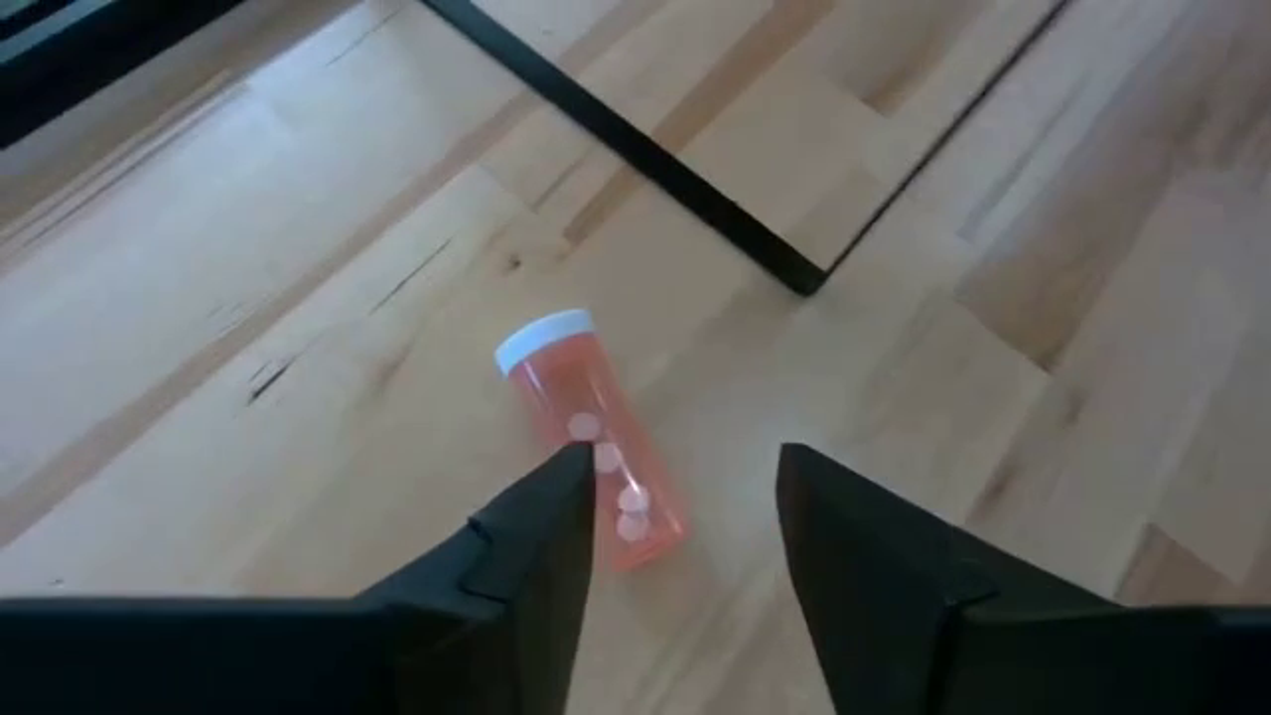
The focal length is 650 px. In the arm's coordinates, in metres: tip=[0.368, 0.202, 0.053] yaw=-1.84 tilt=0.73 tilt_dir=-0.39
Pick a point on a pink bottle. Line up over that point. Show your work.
Pink bottle: pixel (553, 360)
Going straight down, the gripper lands at: (656, 522)
Error right in the picture ≈ -0.028 m
Error up in the picture ≈ 0.041 m
Picture right, in the arm's axes = (cos(yaw), sin(yaw)) = (cos(-1.84), sin(-1.84)) = (-0.266, -0.964)
Picture up, in the arm's axes = (-sin(yaw), cos(yaw)) = (0.964, -0.266)
Move = error right × picture right + error up × picture up = -0.028 × (-0.266, -0.964) + 0.041 × (0.964, -0.266) = (0.047, 0.016) m
New position = tip + move = (0.368, 0.202) + (0.047, 0.016) = (0.415, 0.218) m
Distance to move = √(0.047² + 0.016²) = 0.050 m
Lined up before the move (within 0.02 m)? 0.050 ≥ 0.02, so no
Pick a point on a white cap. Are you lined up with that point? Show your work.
White cap: pixel (566, 324)
Going straight down, the gripper lands at: (656, 522)
Error right in the picture ≈ -0.025 m
Error up in the picture ≈ 0.051 m
Picture right, in the arm's axes = (cos(yaw), sin(yaw)) = (cos(-1.84), sin(-1.84)) = (-0.266, -0.964)
Picture up, in the arm's axes = (-sin(yaw), cos(yaw)) = (0.964, -0.266)
Move = error right × picture right + error up × picture up = -0.025 × (-0.266, -0.964) + 0.051 × (0.964, -0.266) = (0.056, 0.011) m
New position = tip + move = (0.368, 0.202) + (0.056, 0.011) = (0.424, 0.213) m
Distance to move = √(0.056² + 0.011²) = 0.057 m
Lined up (within 0.02 m)? 0.057 ≥ 0.02, so no
